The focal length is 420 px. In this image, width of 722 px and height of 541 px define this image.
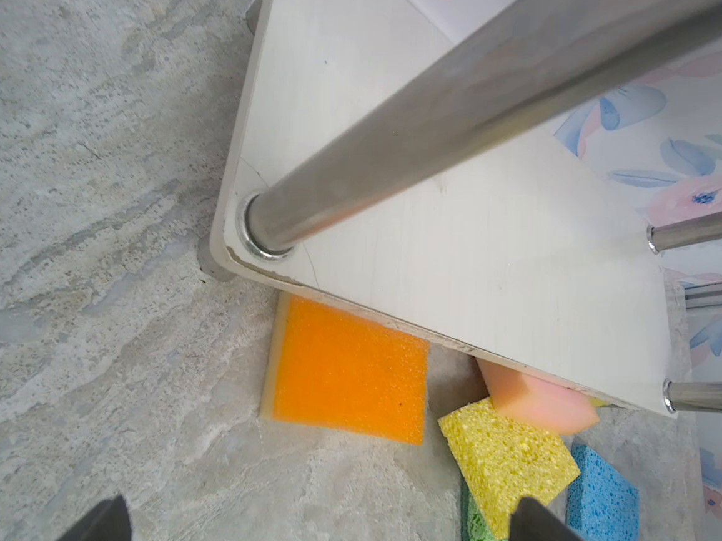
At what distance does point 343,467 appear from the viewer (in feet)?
0.861

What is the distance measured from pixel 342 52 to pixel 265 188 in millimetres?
98

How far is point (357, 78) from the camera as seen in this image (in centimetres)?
23.8

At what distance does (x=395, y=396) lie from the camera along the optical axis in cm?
27.5

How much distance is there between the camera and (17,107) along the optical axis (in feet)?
0.597

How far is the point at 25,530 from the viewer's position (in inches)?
6.14

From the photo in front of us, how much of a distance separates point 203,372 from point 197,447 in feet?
0.116

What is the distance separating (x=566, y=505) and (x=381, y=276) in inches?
13.39

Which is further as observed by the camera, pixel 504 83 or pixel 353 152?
pixel 353 152

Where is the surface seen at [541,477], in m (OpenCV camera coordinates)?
(0.130, 0.142, 0.318)

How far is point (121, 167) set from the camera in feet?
0.680

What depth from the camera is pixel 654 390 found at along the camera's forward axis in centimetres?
43.2

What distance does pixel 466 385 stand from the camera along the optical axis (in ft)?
1.170

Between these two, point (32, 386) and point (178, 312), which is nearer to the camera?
point (32, 386)

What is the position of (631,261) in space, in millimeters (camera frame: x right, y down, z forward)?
(269, -8, 455)

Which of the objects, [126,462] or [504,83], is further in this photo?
[126,462]

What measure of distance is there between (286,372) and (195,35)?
7.76 inches

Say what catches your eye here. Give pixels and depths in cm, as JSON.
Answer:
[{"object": "orange sponge", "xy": [348, 372], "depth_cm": 25.3}]
